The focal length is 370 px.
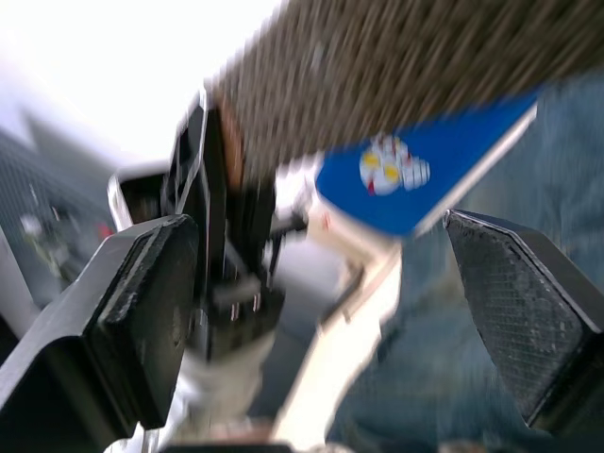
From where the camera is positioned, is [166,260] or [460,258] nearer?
[166,260]

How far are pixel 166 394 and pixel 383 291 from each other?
51.0 centimetres

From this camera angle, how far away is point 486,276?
85mm

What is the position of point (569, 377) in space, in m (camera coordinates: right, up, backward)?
(0.046, -0.026, -0.062)

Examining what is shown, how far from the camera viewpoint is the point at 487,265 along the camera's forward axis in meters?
0.084

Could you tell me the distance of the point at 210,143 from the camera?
12.7 centimetres

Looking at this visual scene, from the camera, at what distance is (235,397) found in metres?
0.199

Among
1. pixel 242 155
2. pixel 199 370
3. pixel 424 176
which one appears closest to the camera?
pixel 242 155

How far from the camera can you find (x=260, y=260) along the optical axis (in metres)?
0.156

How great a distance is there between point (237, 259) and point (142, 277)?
0.084 m

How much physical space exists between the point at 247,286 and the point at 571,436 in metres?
0.110

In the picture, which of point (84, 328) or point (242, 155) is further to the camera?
point (242, 155)

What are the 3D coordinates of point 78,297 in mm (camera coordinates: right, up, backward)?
(-38, -13, -62)

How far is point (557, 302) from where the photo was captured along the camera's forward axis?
0.061m

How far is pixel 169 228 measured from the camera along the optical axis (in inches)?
3.16

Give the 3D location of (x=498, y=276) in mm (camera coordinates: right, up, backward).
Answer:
(42, -12, -78)

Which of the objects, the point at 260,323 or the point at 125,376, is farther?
the point at 260,323

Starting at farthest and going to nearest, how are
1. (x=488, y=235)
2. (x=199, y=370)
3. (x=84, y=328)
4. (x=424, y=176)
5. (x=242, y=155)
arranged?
(x=424, y=176) → (x=199, y=370) → (x=242, y=155) → (x=488, y=235) → (x=84, y=328)

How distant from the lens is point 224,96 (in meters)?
0.120

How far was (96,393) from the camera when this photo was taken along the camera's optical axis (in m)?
0.061

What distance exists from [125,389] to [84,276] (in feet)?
0.070

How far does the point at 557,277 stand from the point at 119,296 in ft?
0.249
